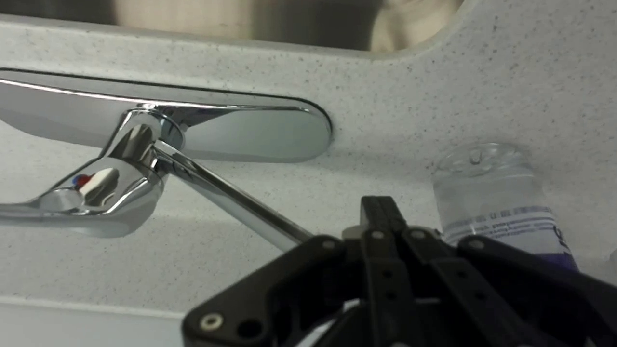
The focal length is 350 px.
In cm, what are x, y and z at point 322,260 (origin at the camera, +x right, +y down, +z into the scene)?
(0.4, 2.7, 11.2)

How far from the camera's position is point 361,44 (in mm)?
228

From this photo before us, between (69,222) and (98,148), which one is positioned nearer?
(69,222)

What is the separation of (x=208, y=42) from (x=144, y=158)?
84mm

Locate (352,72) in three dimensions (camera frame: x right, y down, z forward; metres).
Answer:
(0.028, -0.067, 0.232)

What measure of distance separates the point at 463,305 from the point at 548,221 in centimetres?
20.3

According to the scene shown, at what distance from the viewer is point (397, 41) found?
22.7cm

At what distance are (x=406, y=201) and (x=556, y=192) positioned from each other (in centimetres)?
12.9

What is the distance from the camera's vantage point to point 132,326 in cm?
31.6

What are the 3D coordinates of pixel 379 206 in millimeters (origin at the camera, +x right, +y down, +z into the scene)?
(30, 14, 154)

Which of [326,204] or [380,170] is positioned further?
[326,204]

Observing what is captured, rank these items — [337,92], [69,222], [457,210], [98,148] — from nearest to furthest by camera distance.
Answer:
[69,222] → [337,92] → [457,210] → [98,148]

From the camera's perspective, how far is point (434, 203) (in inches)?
13.33

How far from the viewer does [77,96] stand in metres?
0.250

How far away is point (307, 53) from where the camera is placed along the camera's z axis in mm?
224

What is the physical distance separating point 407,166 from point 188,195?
0.211m

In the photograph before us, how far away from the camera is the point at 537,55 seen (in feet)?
0.704

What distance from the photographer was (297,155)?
11.22 inches

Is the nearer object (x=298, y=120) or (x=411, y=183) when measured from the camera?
(x=298, y=120)

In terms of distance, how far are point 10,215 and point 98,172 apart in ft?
0.165

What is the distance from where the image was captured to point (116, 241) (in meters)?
0.353

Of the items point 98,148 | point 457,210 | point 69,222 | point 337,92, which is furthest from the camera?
point 98,148

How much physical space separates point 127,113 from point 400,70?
19.1 cm
